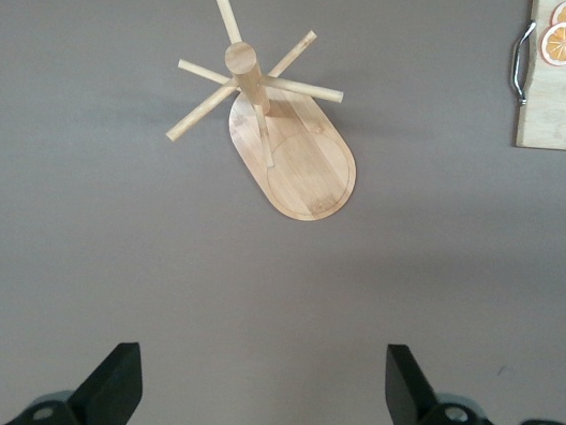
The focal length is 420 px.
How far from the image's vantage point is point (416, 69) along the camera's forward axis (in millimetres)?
596

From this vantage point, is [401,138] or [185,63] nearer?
[185,63]

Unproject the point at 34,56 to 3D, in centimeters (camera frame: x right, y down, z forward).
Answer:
(-35.5, -22.3, 59.5)

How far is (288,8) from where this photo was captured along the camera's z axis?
23.10 inches

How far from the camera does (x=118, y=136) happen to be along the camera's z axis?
23.95 inches

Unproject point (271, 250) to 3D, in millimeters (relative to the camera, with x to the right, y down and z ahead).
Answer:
(-17, 57, 628)

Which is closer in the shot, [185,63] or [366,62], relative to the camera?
[185,63]

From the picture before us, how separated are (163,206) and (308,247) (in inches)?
8.83

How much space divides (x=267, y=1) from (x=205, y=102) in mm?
310

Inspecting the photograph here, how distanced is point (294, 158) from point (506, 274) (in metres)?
0.372

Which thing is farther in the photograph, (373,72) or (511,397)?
(511,397)

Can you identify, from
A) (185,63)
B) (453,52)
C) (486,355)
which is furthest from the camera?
(486,355)

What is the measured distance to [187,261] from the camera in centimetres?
63.0

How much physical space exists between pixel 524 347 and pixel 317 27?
22.97 inches

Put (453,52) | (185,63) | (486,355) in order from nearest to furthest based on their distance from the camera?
(185,63)
(453,52)
(486,355)

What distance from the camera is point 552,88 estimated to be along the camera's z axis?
583 mm

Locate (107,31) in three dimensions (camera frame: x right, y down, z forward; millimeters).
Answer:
(-249, -257, 591)

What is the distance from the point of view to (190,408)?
2.165ft

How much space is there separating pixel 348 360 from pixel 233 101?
43.2 cm

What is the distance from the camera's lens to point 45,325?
0.643m

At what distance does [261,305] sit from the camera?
25.14 inches

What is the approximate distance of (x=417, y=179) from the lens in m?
0.615

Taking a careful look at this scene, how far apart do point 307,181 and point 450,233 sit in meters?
0.233
